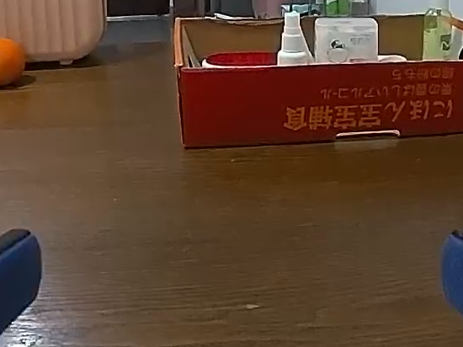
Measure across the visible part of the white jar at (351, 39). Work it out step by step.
Actual span ≈ 6.3 cm
Edges: (314, 41), (378, 39)
Span in pixels = √((378 - 314)² + (41 - 39)²) = 64 px
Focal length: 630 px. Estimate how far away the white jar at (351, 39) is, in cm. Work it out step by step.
Distance from the camera = focal length × actual span / span in pixels = 630 × 6.3 / 64 = 62.0 cm
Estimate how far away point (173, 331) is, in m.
0.293
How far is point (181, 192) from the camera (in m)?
0.444
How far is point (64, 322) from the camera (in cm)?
29.6
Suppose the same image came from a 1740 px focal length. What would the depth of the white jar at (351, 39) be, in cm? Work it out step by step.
Distance from the camera = focal length × actual span / span in pixels = 1740 × 6.3 / 64 = 171.3 cm
